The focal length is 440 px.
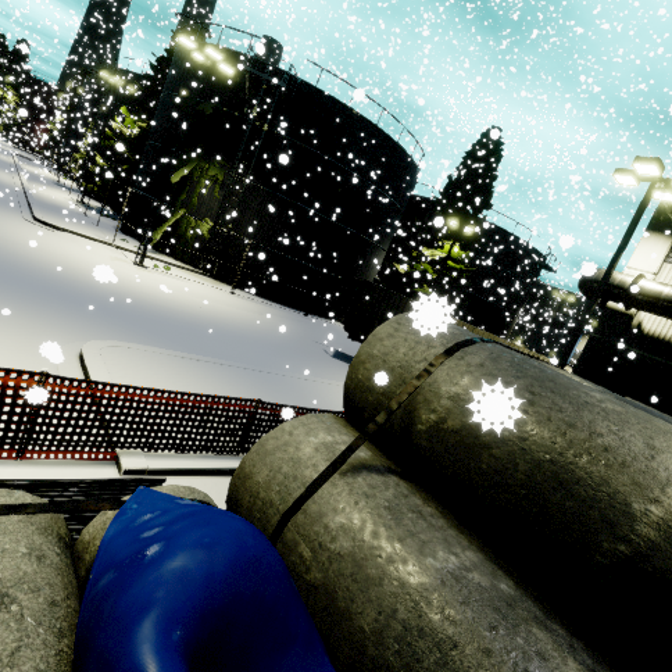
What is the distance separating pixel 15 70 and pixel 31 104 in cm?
553

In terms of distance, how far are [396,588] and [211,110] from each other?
27900mm

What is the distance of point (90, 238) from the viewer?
23.7 metres

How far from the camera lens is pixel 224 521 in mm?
2477

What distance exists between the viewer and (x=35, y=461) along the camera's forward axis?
603 centimetres

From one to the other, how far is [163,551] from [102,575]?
1.41 ft

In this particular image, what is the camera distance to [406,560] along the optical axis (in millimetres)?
3784

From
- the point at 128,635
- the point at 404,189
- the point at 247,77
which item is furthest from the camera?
the point at 404,189

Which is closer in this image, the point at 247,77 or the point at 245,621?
the point at 245,621

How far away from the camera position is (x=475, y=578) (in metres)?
3.58

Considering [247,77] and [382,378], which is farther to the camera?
[247,77]

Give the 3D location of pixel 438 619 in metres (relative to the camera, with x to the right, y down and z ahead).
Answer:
(0.81, 2.24, 3.32)

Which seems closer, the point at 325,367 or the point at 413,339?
the point at 413,339

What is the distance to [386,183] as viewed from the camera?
29694mm

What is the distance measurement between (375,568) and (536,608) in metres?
1.36

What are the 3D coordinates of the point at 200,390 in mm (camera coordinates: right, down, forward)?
(-2926, 1233, 9963)

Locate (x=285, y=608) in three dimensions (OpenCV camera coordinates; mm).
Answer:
(-249, 1370, 2181)

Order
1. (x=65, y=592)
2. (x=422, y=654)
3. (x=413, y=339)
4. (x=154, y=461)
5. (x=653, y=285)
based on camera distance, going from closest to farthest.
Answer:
(x=65, y=592), (x=422, y=654), (x=413, y=339), (x=154, y=461), (x=653, y=285)

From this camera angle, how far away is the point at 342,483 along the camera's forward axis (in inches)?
183

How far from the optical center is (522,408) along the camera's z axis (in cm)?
415

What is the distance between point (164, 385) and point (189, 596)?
322 inches

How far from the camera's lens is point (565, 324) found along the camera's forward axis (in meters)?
75.7

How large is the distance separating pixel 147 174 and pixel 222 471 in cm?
2718
